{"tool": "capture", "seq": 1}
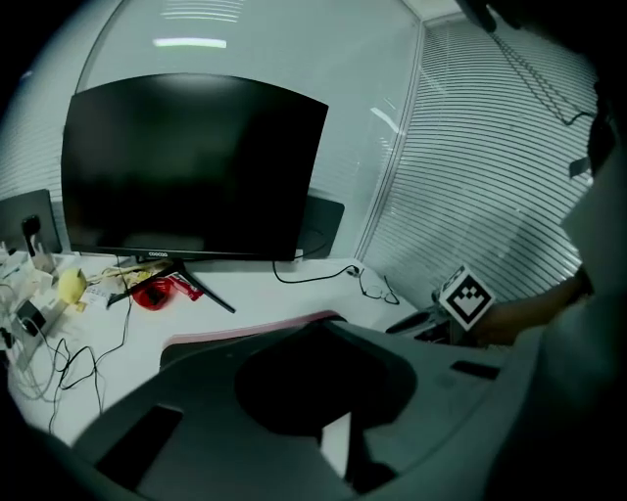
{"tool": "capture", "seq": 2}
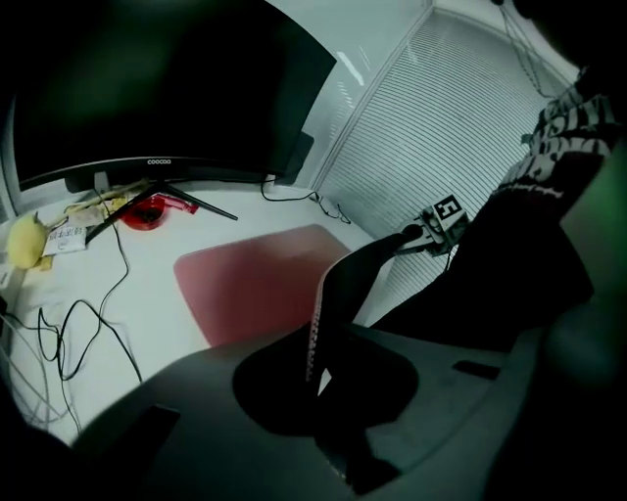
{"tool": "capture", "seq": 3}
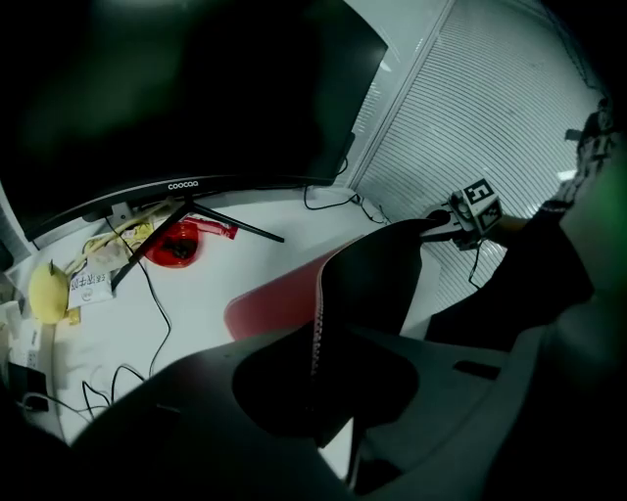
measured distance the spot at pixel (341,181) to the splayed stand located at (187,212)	674 mm
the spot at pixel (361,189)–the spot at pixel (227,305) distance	810 mm
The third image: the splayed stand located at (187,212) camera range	240 mm
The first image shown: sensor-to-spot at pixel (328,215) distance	528 mm
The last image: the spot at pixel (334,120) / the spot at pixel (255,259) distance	308 mm
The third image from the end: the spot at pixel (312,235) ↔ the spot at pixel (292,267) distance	138 mm
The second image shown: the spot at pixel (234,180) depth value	460 mm
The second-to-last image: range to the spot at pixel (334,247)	458 mm
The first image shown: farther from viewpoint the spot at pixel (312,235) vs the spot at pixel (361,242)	The spot at pixel (361,242)
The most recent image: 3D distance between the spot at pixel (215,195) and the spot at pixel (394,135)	788 mm
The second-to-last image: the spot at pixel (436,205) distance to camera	279 mm
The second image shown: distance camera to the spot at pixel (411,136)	528 mm
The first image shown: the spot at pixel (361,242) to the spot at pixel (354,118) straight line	553 mm
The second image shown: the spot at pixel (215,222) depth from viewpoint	292 mm
